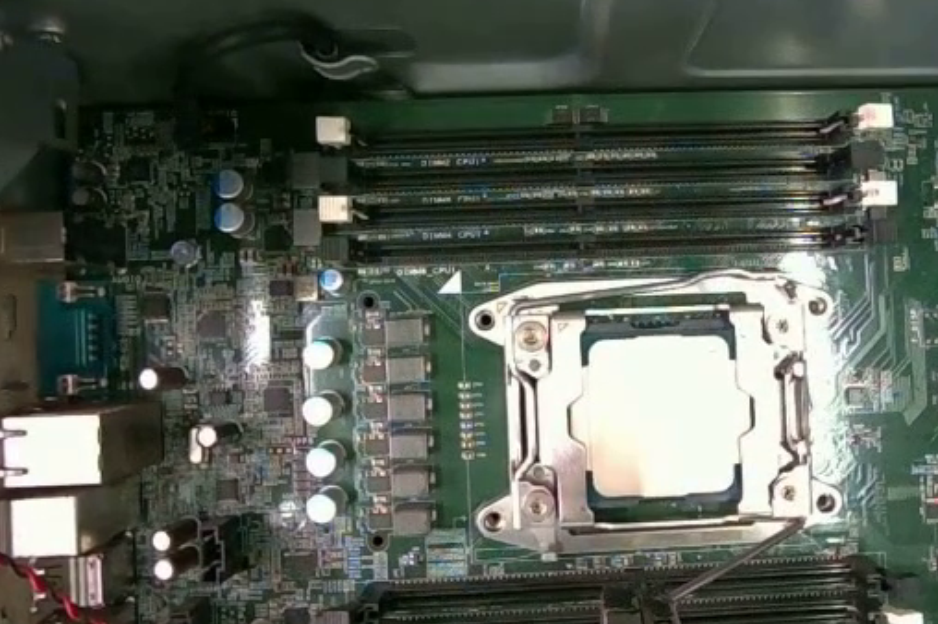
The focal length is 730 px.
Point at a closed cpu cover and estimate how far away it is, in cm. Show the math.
Position in the image: (551, 445)
Edges: (508, 420), (807, 404)
Span in the image = √((807 - 508)² + (420 - 404)²) = 299 px
Physical span ≈ 8.3 cm
Depth = focal length · physical span / span in the image = 730 · 8.3 / 299 = 20.3 cm
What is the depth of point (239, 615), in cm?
19.9
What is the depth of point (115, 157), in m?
0.200
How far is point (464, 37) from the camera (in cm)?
17.8
